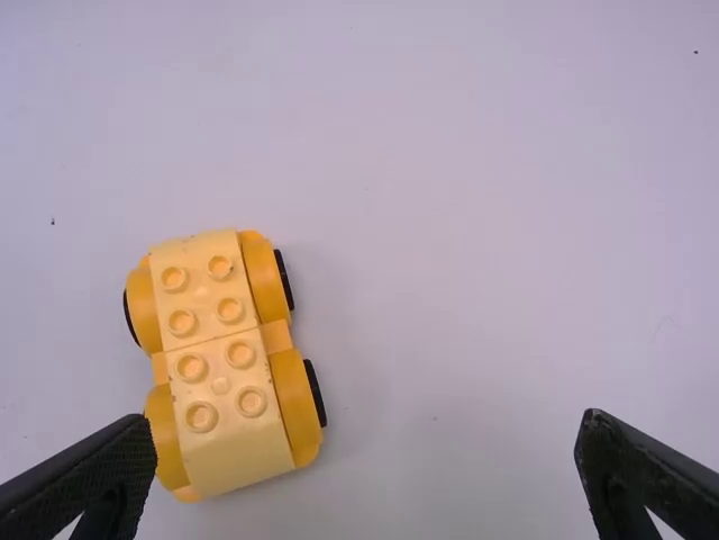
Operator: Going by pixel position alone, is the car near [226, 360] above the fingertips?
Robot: Yes.
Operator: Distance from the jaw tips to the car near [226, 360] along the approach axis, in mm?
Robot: About 46 millimeters.
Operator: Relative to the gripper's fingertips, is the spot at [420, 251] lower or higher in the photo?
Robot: Higher.
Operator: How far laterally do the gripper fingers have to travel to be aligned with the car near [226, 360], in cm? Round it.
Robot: 4 centimeters to the left.
